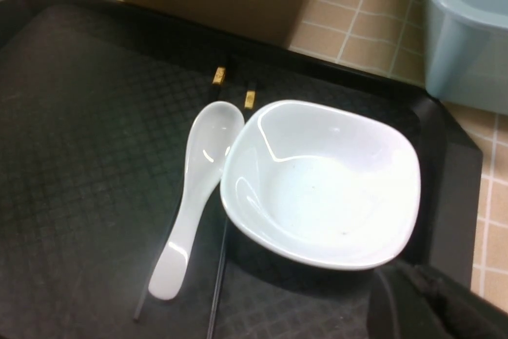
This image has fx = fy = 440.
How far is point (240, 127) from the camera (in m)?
0.340
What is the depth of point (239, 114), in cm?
33.6
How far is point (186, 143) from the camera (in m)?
0.352
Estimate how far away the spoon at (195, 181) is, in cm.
31.6
